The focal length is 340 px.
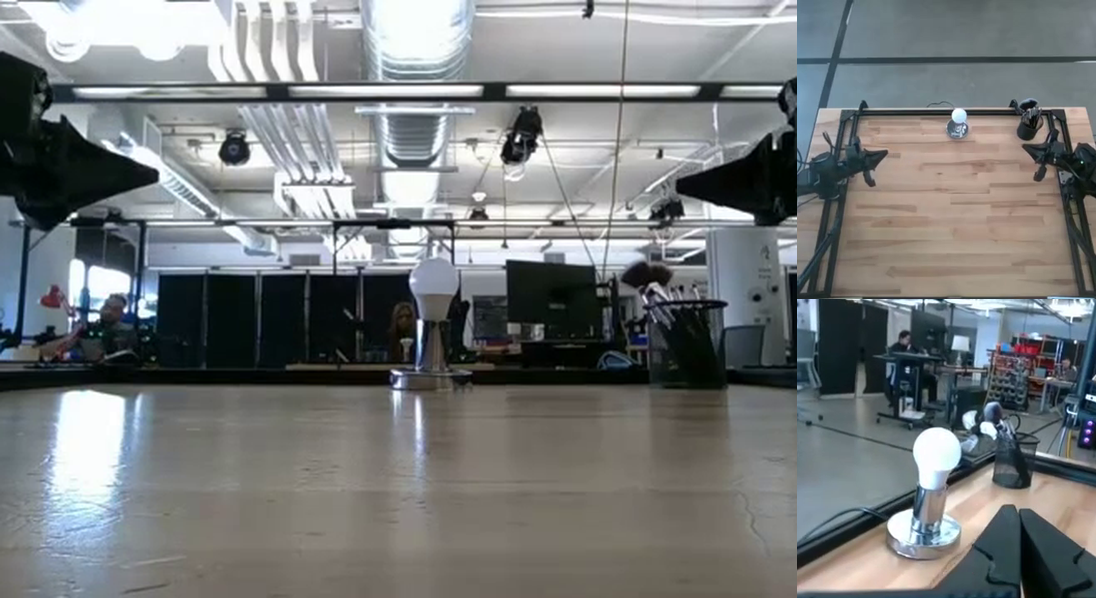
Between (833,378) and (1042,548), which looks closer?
(1042,548)

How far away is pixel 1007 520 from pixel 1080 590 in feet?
0.12

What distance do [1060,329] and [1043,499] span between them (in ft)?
12.06

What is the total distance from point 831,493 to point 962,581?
2.14 metres

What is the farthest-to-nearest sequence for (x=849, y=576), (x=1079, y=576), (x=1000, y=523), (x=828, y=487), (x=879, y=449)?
1. (x=879, y=449)
2. (x=828, y=487)
3. (x=849, y=576)
4. (x=1000, y=523)
5. (x=1079, y=576)

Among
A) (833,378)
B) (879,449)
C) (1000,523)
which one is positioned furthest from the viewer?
(833,378)

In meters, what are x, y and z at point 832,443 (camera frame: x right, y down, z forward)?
(-0.880, -0.037, 2.778)

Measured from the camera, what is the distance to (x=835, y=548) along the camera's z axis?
1.143ft

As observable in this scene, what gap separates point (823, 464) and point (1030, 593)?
2507 millimetres

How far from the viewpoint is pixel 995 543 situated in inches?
3.00

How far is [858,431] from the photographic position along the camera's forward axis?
3.04m

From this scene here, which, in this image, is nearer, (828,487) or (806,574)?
(806,574)

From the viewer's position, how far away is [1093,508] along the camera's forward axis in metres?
0.42

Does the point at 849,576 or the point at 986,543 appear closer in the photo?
the point at 986,543

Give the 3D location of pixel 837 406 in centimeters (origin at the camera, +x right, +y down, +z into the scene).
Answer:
(-111.6, -43.9, 370.3)

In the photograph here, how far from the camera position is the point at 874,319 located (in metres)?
4.10

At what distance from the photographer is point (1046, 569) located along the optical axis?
6.7cm

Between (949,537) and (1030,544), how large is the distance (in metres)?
0.28

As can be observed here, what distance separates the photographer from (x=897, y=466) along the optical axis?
243.8 cm

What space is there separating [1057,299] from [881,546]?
12.133 ft

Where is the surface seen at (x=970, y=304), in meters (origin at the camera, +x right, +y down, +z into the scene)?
(0.277, -1.596, 3.782)

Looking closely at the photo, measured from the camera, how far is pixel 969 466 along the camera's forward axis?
0.53 m

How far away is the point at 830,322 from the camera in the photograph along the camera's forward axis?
379.6cm
